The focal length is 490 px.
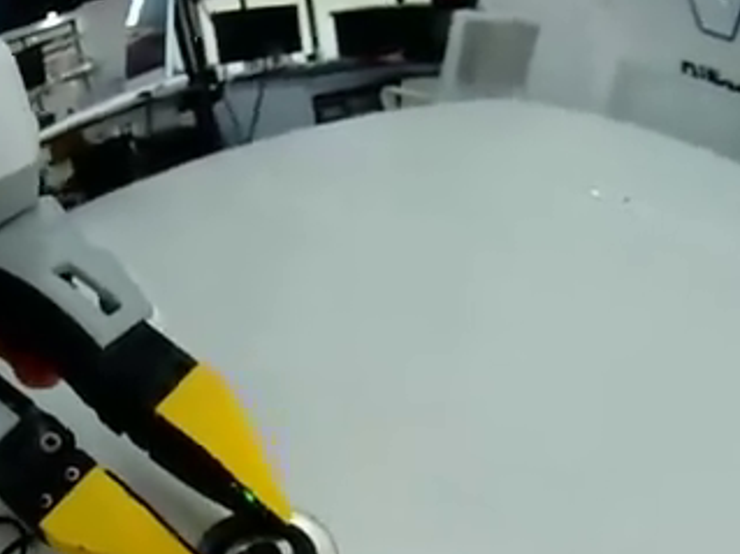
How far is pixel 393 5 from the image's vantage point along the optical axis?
9.619 ft

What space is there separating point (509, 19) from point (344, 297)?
1583mm

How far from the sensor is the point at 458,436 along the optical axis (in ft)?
0.557

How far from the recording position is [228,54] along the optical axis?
95.92 inches

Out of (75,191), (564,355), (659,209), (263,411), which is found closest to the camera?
(263,411)

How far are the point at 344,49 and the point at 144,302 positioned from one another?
359.0cm

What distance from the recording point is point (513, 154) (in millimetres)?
548

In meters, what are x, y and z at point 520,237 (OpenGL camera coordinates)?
(0.104, 0.031, -0.328)

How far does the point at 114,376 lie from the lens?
0.112 m

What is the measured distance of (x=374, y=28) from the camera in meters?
3.080

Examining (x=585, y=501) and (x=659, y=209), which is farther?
(x=659, y=209)

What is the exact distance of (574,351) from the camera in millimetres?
215

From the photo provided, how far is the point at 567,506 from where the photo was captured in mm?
140

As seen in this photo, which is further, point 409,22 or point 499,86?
point 409,22

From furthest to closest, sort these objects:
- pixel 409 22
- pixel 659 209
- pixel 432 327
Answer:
pixel 409 22 → pixel 659 209 → pixel 432 327

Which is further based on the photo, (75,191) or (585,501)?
(75,191)

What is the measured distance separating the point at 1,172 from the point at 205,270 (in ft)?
0.676

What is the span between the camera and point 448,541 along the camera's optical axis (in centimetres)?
13.1

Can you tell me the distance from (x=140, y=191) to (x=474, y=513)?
51.4 cm

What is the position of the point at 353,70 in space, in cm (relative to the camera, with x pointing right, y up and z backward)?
(-4.1, 93.6, -206.5)

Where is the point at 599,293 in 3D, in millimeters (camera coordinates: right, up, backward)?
(133, -2, -263)

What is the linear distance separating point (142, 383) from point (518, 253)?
251 mm

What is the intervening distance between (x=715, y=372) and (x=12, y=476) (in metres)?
0.282
